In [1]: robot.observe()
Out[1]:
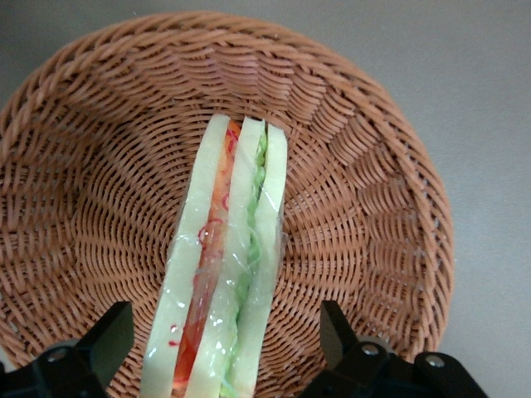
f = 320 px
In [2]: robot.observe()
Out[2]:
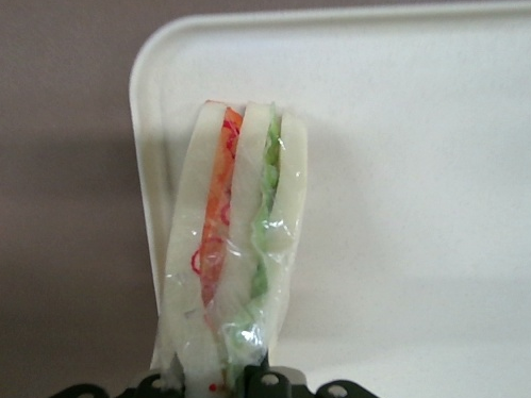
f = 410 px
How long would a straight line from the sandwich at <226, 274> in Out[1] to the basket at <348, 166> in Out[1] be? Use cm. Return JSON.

{"result_cm": 10.9}

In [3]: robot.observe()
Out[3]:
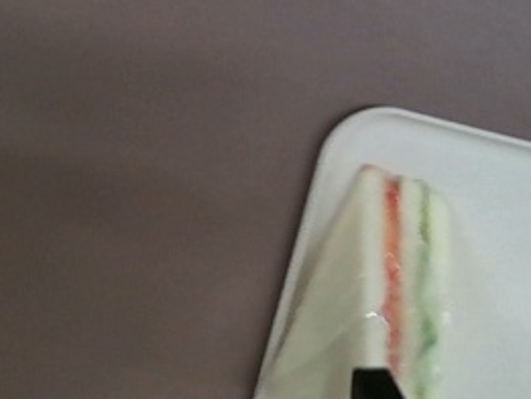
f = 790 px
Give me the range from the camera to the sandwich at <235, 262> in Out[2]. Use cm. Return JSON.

{"result_cm": 12.9}

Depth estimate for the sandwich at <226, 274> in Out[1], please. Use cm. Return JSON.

{"result_cm": 13.9}

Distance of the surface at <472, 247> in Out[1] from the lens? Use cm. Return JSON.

{"result_cm": 22.7}

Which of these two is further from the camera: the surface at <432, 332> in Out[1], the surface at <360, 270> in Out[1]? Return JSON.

{"result": "surface at <360, 270> in Out[1]"}

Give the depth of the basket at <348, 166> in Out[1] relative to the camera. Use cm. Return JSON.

{"result_cm": 20.4}

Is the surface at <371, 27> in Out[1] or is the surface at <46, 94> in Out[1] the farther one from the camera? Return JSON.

{"result": "surface at <371, 27> in Out[1]"}

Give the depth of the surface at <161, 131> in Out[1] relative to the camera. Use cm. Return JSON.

{"result_cm": 21.6}

